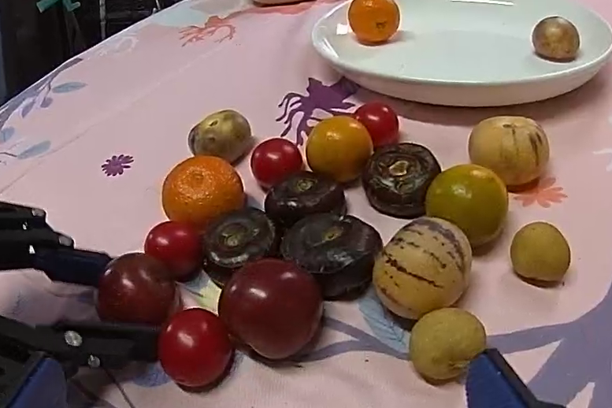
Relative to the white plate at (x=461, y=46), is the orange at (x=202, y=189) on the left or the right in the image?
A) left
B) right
A) left
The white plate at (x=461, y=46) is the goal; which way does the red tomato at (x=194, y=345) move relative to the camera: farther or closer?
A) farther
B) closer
A) farther
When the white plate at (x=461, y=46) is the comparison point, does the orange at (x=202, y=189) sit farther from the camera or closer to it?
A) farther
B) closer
B) closer
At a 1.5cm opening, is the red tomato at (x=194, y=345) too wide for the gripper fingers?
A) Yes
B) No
A) Yes
